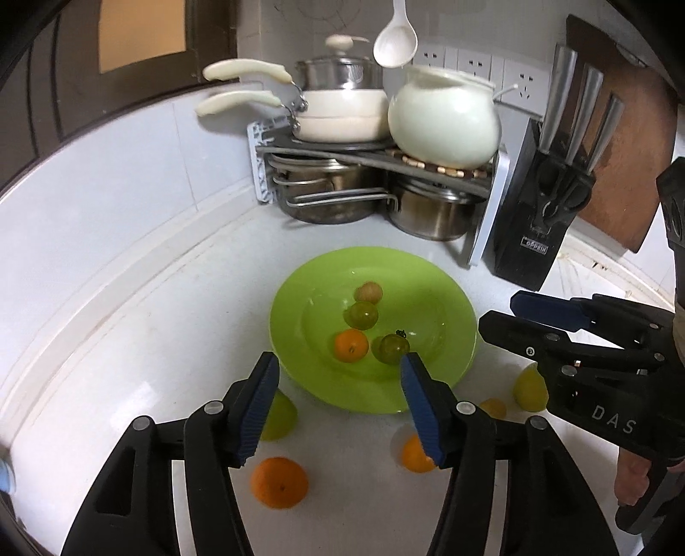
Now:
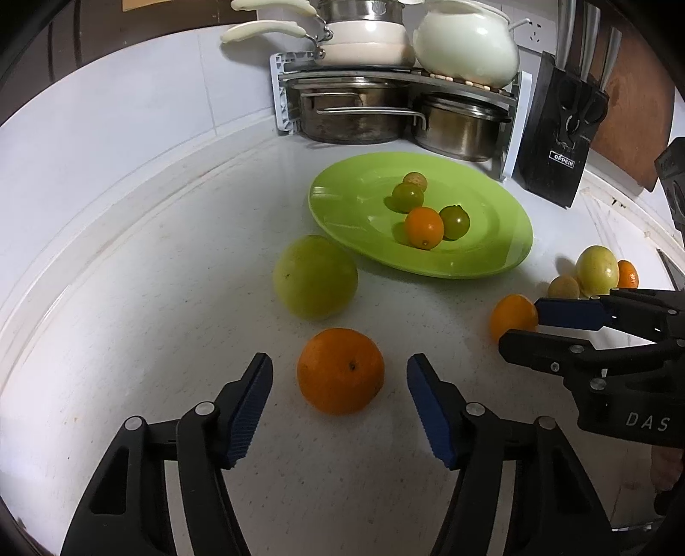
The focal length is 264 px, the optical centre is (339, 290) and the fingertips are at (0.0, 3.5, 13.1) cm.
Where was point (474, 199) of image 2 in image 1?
[426, 305]
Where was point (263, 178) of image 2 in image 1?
[238, 270]
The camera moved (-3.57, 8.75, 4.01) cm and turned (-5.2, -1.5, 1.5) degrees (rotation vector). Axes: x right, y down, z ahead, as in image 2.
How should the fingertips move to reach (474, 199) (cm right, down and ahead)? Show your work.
Same point in image 1: (426, 305)
Lens distortion: too large to triangulate
Depth by eye ≈ 24.8 cm
Right of the camera ≈ 14.7 cm
Down from the camera ≈ -9.9 cm
Offset = (right, down, depth) - fingertips = (14.7, -9.9, 24.8) - (0.0, 3.5, 13.1) = (14.7, -13.4, 11.7) cm
Between the fingers? no
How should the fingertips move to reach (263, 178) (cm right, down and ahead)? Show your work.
Same point in image 1: (238, 270)
Lens distortion: too large to triangulate
Depth by eye ≈ 30.6 cm
Right of the camera ≈ -9.7 cm
Down from the camera ≈ -14.2 cm
Offset = (right, down, depth) - fingertips = (-9.7, -14.2, 30.6) - (0.0, 3.5, 13.1) = (-9.7, -17.7, 17.5) cm
Between the fingers? no
